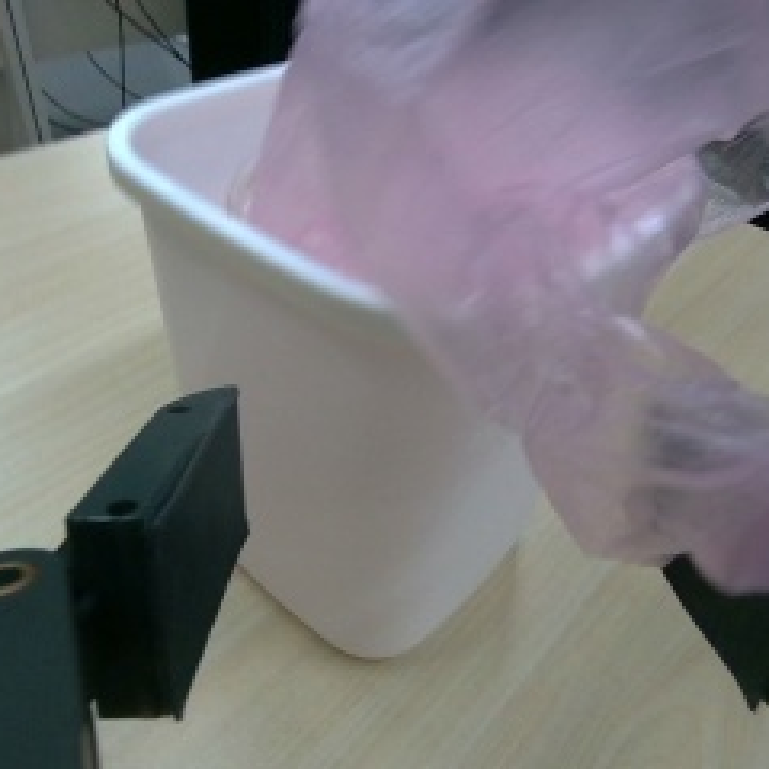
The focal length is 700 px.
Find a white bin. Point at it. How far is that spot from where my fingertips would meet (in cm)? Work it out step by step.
Where the fingertips would meet: pixel (447, 431), depth ≈ 11.4 cm
White bin: pixel (389, 485), depth ≈ 17.8 cm
Ahead = object depth − fingertip depth = 17.8 − 11.4 = 6.4 cm
Right of the fingertips ≈ -0.9 cm
Down from the fingertips ≈ 1.8 cm
Straight-line distance = √(ahead² + right² + down²) = √(6.4² + (-0.9)² + 1.8²) = 6.7 cm
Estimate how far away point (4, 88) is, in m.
1.563
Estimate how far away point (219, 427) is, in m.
0.090
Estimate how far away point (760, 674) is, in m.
0.074
